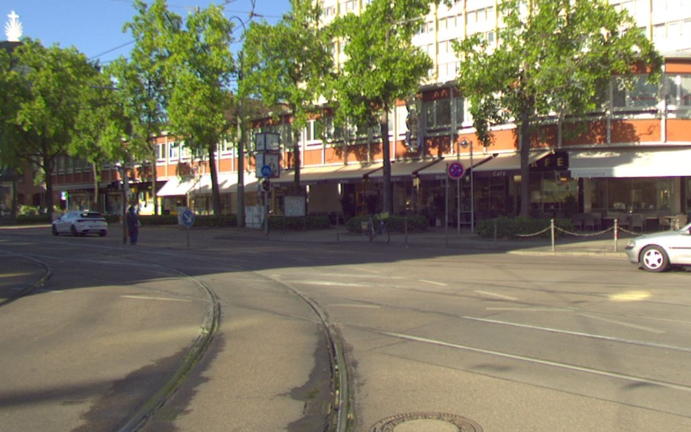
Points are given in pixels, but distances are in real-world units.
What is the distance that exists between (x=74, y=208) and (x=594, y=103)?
62.3 m

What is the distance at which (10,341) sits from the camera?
12.2m

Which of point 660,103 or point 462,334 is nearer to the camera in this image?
point 462,334

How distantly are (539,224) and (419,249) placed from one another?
10079mm

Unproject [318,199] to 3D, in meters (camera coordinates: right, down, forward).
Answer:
(-1.62, -1.04, 40.93)

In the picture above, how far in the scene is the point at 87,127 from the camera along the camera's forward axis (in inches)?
2383

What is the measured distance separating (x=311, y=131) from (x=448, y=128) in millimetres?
7893

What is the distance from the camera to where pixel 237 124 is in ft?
146

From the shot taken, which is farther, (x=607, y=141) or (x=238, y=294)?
(x=607, y=141)

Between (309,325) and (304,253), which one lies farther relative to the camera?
(304,253)

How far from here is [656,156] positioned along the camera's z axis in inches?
1110

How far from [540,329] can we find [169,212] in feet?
169

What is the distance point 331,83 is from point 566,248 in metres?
18.6

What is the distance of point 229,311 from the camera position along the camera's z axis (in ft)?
47.7

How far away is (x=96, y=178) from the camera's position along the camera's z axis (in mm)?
61686

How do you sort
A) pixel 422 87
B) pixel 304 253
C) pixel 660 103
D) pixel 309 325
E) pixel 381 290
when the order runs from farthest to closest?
pixel 304 253, pixel 422 87, pixel 660 103, pixel 381 290, pixel 309 325

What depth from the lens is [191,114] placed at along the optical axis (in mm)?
45791

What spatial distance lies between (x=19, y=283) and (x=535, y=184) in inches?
931

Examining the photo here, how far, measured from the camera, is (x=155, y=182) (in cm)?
5418

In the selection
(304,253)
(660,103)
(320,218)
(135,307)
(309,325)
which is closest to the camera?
(309,325)

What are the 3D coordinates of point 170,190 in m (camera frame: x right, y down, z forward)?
(-15.55, -2.23, 60.25)

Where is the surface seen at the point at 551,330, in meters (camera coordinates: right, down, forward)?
(3.36, 1.81, 10.37)

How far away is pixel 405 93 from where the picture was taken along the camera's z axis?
32.7m
